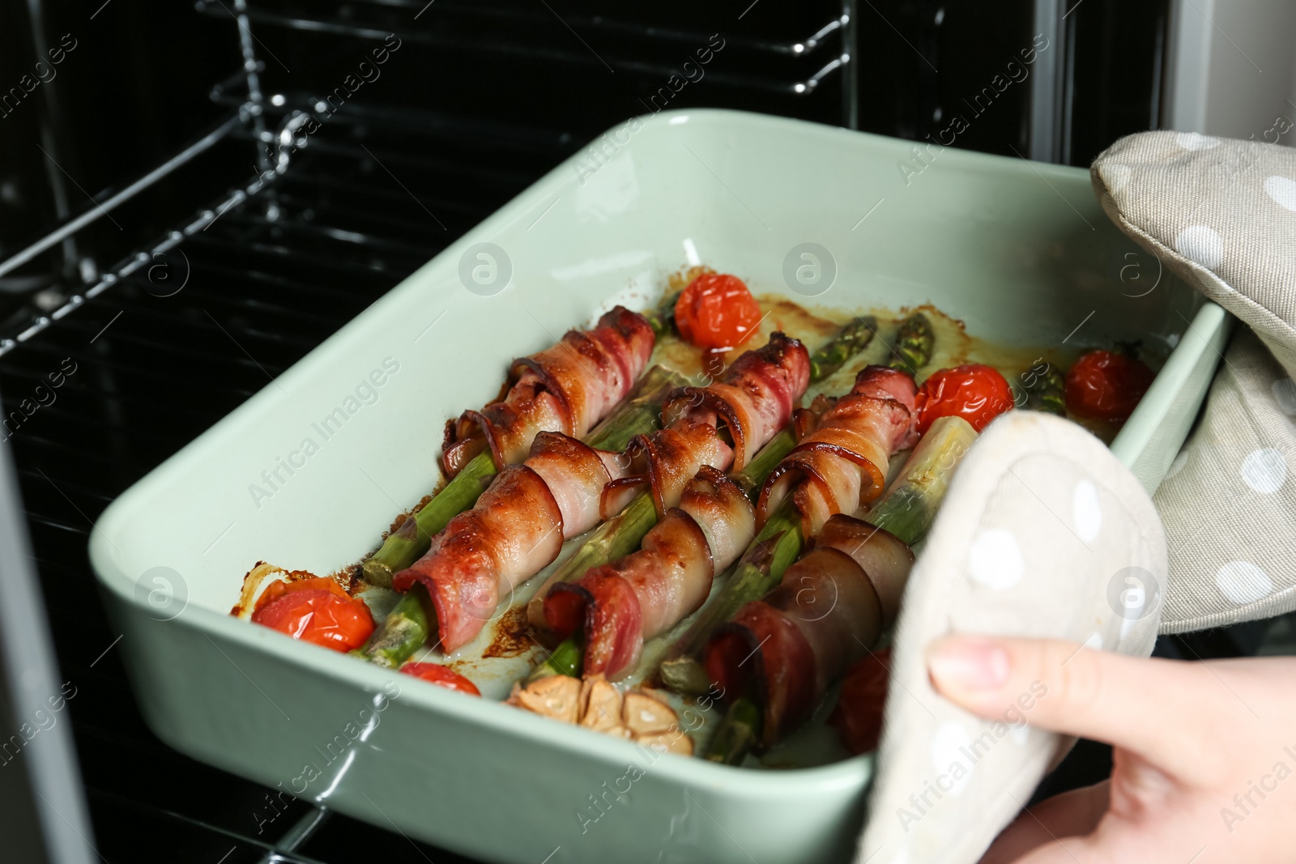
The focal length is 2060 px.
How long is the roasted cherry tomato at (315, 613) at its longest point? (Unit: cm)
2.9 centimeters.
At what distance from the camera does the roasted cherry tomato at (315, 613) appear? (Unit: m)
0.503 meters.
